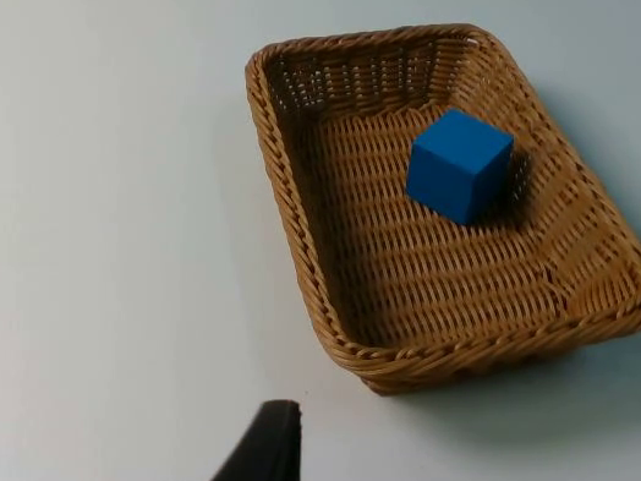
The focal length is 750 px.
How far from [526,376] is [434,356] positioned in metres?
0.094

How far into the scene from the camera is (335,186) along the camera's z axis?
0.551 meters

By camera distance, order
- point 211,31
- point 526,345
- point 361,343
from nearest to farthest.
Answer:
1. point 526,345
2. point 361,343
3. point 211,31

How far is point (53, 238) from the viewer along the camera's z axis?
0.527 metres

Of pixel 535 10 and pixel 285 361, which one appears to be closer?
pixel 285 361

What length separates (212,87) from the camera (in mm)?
642

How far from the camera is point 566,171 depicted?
484 mm

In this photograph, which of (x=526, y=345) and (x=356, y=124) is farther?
(x=356, y=124)

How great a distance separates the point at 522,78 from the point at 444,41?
3.02 inches

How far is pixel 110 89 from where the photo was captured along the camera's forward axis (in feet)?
2.087

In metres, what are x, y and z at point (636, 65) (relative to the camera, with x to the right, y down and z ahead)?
(0.284, -0.157, 0.672)

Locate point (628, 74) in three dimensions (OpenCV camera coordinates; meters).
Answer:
(0.272, -0.147, 0.662)

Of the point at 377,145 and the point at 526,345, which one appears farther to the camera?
the point at 377,145

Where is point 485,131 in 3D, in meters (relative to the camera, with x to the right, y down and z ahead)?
(0.112, -0.074, 0.509)

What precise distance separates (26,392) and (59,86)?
294 mm

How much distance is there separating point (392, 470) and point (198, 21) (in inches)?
18.38

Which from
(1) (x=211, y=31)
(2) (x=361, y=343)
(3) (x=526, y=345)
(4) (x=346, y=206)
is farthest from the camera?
(1) (x=211, y=31)

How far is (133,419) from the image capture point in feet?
1.431

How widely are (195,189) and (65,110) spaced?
0.474 ft

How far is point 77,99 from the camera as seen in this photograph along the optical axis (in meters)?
0.627

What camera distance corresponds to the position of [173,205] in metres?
0.549

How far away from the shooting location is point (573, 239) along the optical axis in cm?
47.8

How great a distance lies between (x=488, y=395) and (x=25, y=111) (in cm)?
42.6
